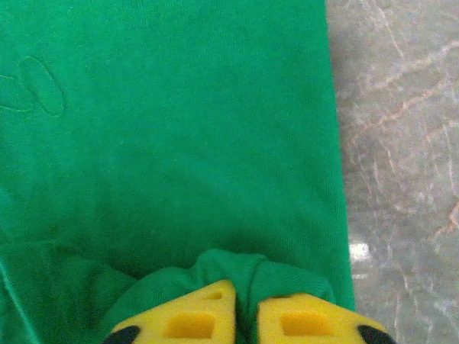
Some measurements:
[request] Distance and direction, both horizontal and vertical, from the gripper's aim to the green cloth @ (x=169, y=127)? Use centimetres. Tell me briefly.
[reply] 2.6 centimetres left and 4.5 centimetres up, then it's aligned.
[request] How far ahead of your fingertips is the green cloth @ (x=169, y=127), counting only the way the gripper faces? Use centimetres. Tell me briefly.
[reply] Around 2.8 centimetres to go.
